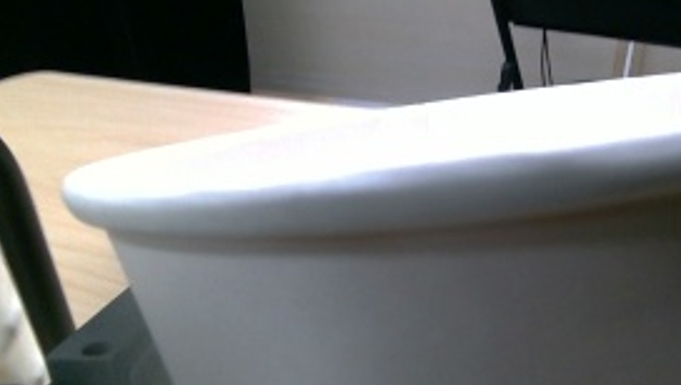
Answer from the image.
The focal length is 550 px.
The range from the camera to the spot at pixel <93, 148> is 0.41 meters.
The range from the camera to the spot at pixel <334, 278> is 0.04 meters.
The range from the camera to the spot at pixel <401, 61> is 1.62 meters.
The range from the camera to the spot at pixel <53, 61> is 1.13 meters.
The range from the camera to the spot at pixel <637, 211> is 0.04 meters.
The range from the camera to the spot at pixel <484, 53> is 1.47 meters.
